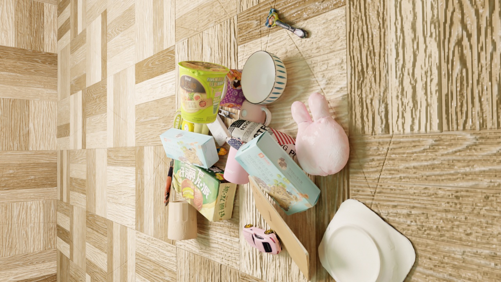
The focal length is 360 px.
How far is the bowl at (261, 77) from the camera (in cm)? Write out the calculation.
Edge pixels: (263, 50), (263, 104)
True span across the line of sight ≈ 12.0 cm
Apparent span = 104 - 50 = 54 px
Distance = focal length · true span / apparent span = 360 · 12.0 / 54 = 80.0 cm
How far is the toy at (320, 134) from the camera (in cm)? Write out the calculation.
Edge pixels: (314, 92), (326, 176)
True span across the line of sight ≈ 16.3 cm
Apparent span = √((326 - 314)² + (176 - 92)²) = 85 px
Distance = focal length · true span / apparent span = 360 · 16.3 / 85 = 69.0 cm
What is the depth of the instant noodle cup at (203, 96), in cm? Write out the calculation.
Edge pixels: (203, 61), (203, 123)
True span across the line of sight ≈ 13.8 cm
Apparent span = 123 - 61 = 62 px
Distance = focal length · true span / apparent span = 360 · 13.8 / 62 = 80.1 cm
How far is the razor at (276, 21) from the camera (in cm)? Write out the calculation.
Edge pixels: (265, 20), (308, 34)
True span across the line of sight ≈ 9.8 cm
Apparent span = √((308 - 265)² + (34 - 20)²) = 45 px
Distance = focal length · true span / apparent span = 360 · 9.8 / 45 = 78.4 cm
